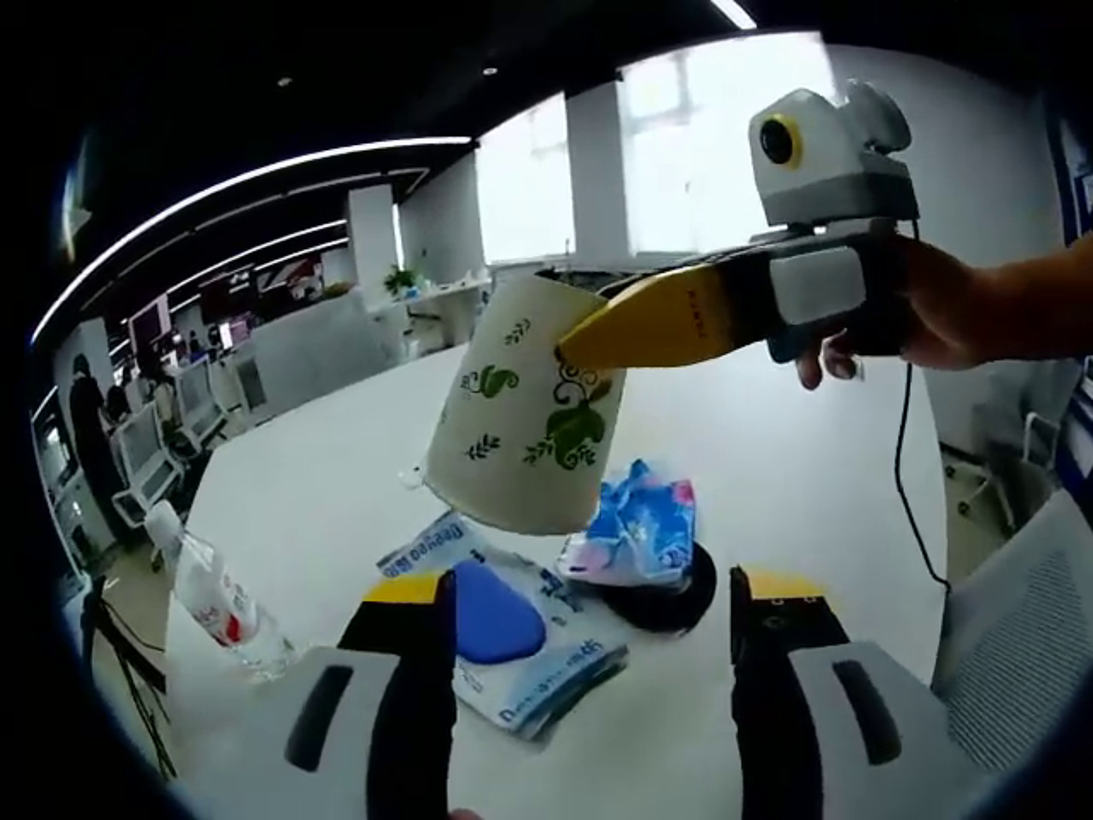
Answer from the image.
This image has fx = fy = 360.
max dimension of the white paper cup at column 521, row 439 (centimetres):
7.8
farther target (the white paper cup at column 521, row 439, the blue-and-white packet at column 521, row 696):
blue-and-white packet
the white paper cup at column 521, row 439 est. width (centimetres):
5.6
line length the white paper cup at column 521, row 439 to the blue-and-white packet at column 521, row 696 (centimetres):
18.8
